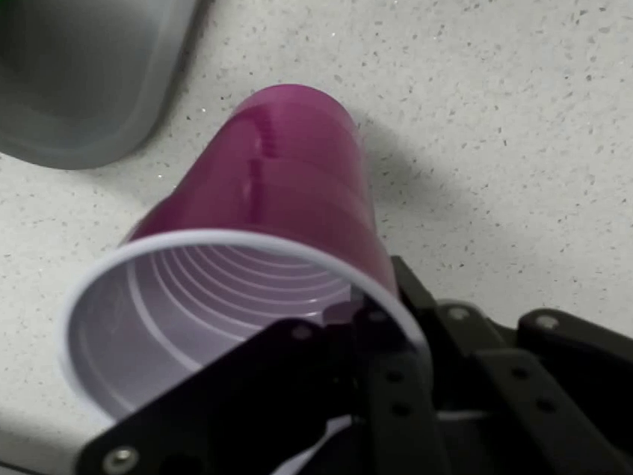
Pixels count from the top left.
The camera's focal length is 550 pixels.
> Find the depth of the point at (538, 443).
It's about 81 mm away.
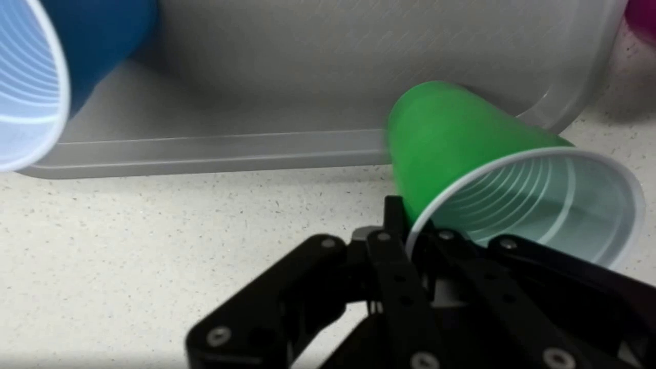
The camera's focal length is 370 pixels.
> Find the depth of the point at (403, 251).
It's about 115 mm away.
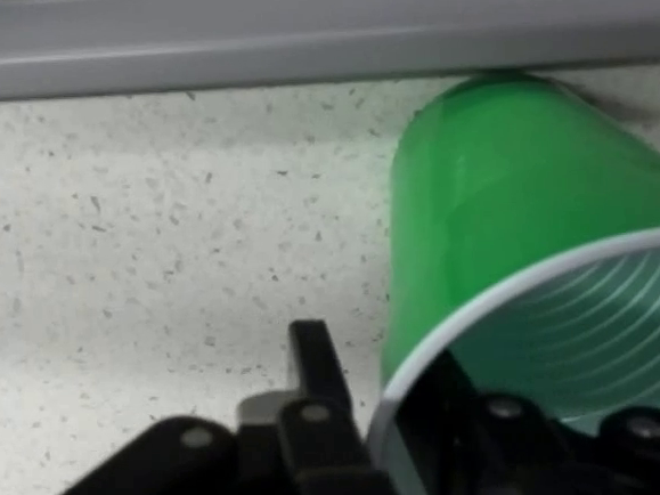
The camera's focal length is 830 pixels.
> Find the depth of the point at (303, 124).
It's about 238 mm away.
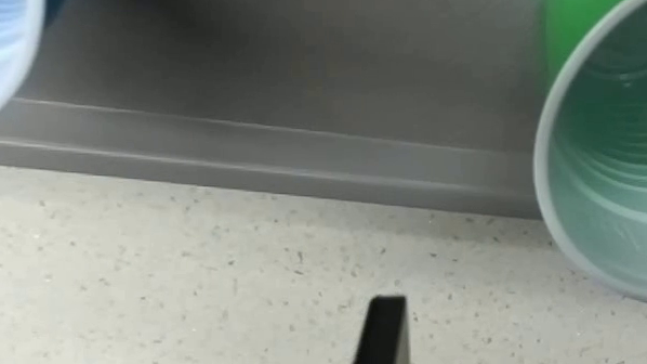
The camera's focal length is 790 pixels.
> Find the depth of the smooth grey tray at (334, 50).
It's about 296 mm away.
